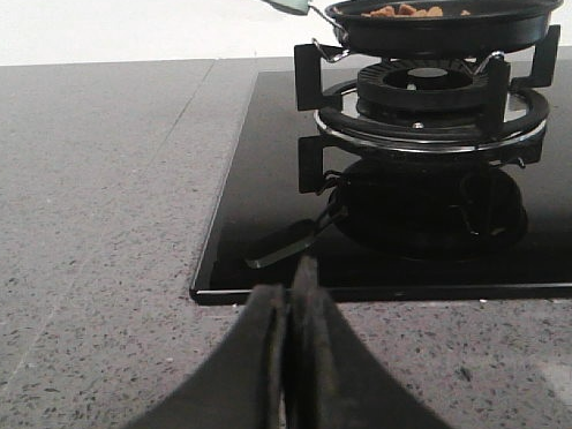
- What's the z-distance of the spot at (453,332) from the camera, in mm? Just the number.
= 226
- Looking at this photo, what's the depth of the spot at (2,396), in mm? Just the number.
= 209
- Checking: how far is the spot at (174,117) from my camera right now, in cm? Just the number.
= 50.1
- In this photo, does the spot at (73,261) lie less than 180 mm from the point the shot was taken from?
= No
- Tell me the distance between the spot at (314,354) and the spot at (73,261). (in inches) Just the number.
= 9.0
